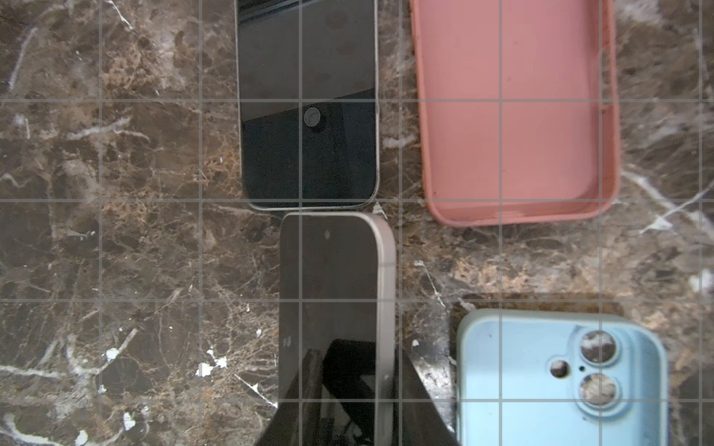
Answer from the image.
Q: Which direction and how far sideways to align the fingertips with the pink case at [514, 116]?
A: right 71 millimetres
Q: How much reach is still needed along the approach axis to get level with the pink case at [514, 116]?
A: 55 millimetres
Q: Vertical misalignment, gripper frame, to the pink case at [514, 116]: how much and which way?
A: up 77 millimetres
